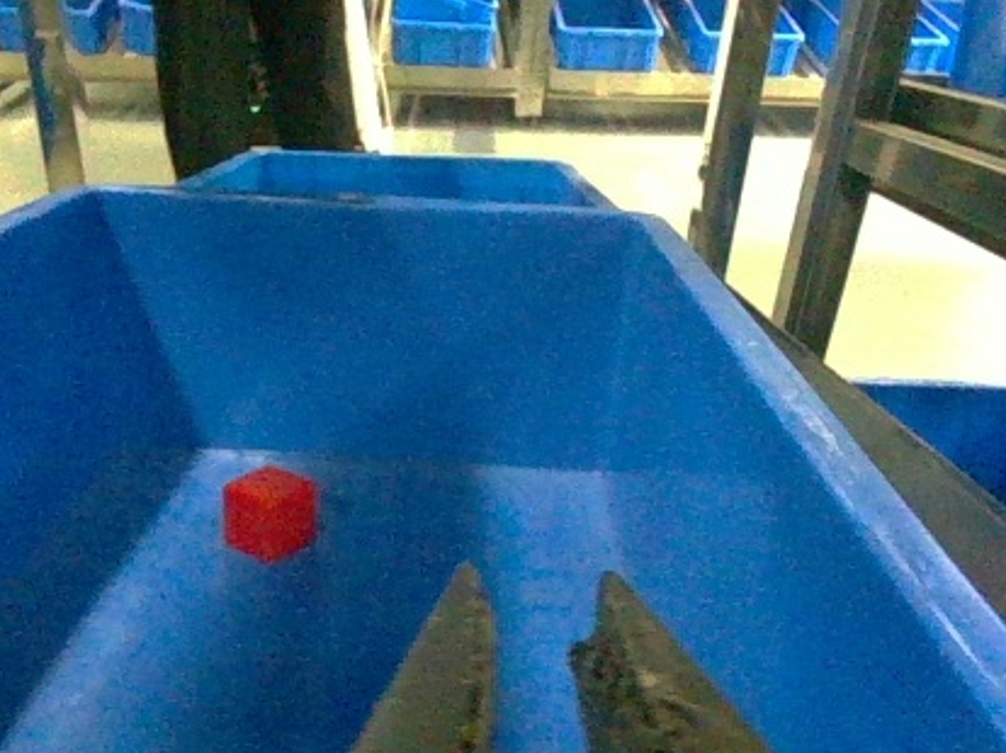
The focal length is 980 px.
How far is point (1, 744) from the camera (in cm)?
38.5
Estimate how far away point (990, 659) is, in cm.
18.7
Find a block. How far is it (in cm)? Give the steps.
Position in the image: (268, 516)
Edge pixels: (270, 465), (270, 562)
Size in pixels = 562 − 465 = 97 px
Real size ≈ 5.3 cm
Depth = focal length × real size / size in pixels = 980 × 5.3 / 97 = 53.5 cm
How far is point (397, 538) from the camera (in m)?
0.542
